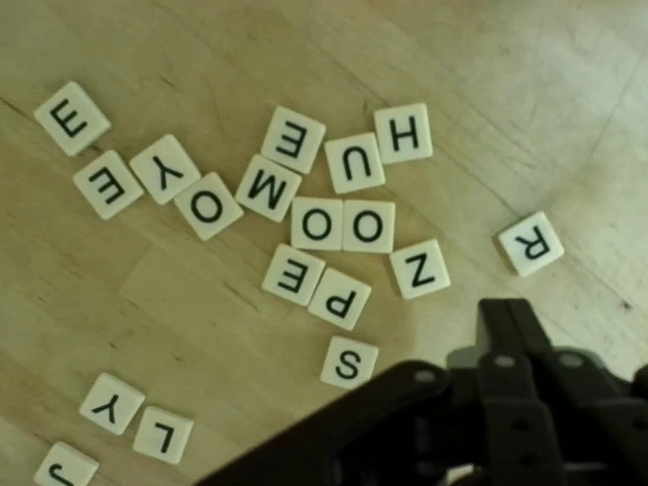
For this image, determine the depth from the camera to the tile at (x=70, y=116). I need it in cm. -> 20.0 cm or so.
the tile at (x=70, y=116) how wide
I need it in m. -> Somewhere near 0.020 m.
